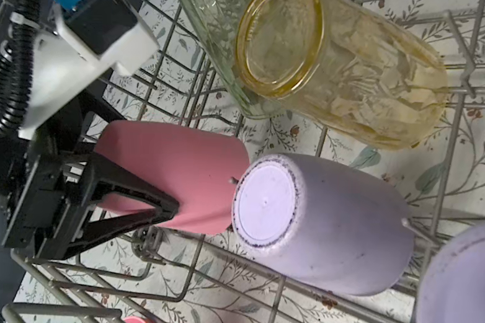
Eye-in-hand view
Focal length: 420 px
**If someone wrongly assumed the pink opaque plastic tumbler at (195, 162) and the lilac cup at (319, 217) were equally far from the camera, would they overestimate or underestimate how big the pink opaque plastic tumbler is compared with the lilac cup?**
underestimate

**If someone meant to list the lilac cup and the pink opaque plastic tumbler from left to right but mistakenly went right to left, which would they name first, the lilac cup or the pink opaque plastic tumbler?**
the lilac cup

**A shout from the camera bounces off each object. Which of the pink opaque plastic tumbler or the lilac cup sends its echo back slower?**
the pink opaque plastic tumbler

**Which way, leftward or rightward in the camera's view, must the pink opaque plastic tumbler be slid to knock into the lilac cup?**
rightward

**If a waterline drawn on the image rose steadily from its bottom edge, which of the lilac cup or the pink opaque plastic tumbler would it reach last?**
the pink opaque plastic tumbler

